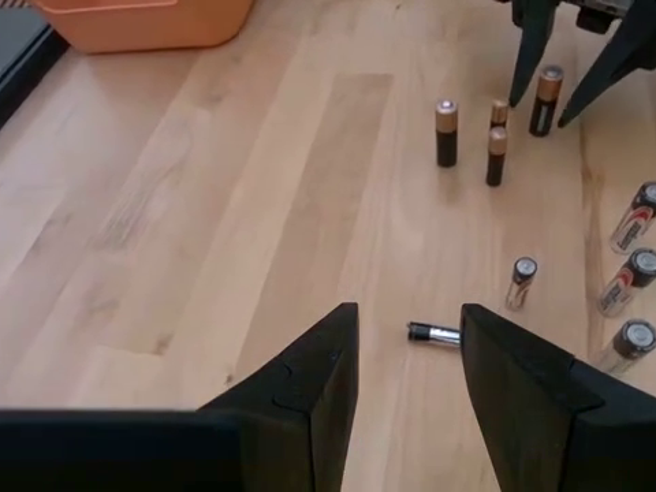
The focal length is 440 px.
The surface at column 230, row 238: more than 0.2 metres from the lens or not? (Y/N)
Y.
Of the surface at column 548, row 371 and the surface at column 212, row 178, which is a longer way from the camera?
surface at column 212, row 178
What's the distance to the surface at column 436, row 88 from the camera position in m? Roughly is fine.
0.34
Q: distance between the surface at column 212, row 178 and the surface at column 496, row 339 in m? Roughly is fine.
0.29
depth of the surface at column 151, row 349
Measure in m. Roughly is fine.
0.27
How far off is the surface at column 496, row 339 from whoever took this picture in m? Roughly is fine.
0.08
